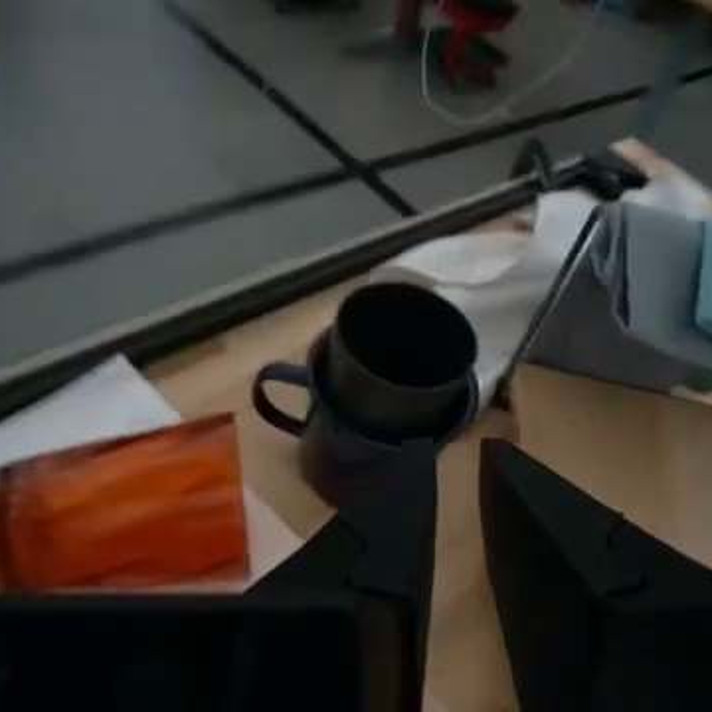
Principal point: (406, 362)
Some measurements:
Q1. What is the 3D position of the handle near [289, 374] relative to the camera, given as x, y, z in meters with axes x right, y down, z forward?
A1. (-0.069, 0.008, 0.379)

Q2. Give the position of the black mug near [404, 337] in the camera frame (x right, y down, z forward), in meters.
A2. (-0.001, -0.014, 0.375)

